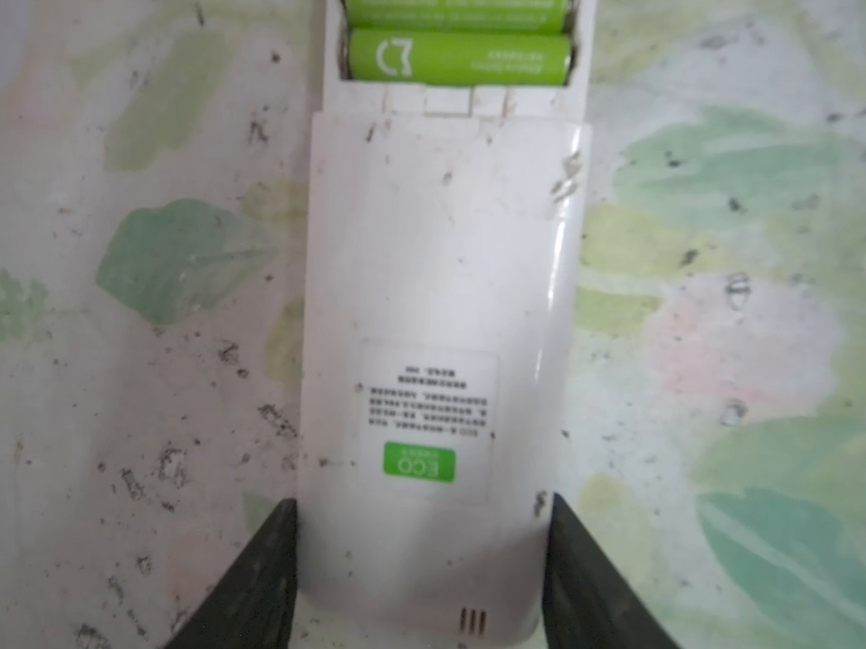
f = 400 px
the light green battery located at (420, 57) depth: 78 millimeters
